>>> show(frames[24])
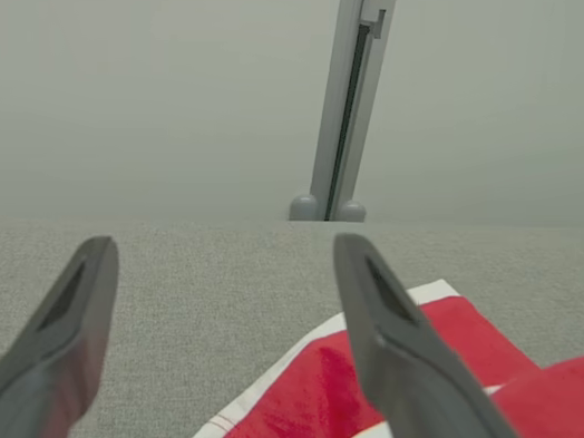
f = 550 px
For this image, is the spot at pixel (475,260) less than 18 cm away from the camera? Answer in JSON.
{"result": false}
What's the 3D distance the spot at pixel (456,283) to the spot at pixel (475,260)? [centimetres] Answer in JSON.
{"result_cm": 4.8}
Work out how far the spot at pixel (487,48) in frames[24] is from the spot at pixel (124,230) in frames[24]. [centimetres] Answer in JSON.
{"result_cm": 54.2}
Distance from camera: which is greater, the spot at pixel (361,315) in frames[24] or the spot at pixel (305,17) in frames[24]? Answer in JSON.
{"result": "spot at pixel (305,17) in frames[24]"}
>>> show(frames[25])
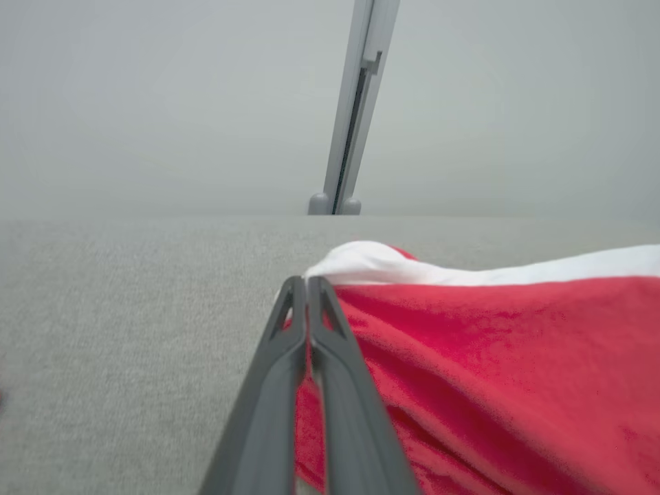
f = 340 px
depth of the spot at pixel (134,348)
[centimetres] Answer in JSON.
{"result_cm": 19.6}
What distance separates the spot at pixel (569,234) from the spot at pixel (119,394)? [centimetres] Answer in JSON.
{"result_cm": 53.2}
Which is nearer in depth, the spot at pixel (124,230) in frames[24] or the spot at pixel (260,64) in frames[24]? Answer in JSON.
{"result": "spot at pixel (124,230) in frames[24]"}
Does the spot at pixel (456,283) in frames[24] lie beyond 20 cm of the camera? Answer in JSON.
{"result": true}
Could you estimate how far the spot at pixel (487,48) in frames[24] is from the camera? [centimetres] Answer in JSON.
{"result_cm": 72.7}
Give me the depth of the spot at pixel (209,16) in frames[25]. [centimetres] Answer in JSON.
{"result_cm": 48.6}
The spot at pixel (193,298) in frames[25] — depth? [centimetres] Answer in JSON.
{"result_cm": 23.9}
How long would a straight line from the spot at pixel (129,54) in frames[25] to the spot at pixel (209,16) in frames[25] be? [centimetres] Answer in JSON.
{"result_cm": 12.9}
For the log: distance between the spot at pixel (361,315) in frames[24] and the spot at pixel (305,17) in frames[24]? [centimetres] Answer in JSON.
{"result_cm": 65.0}
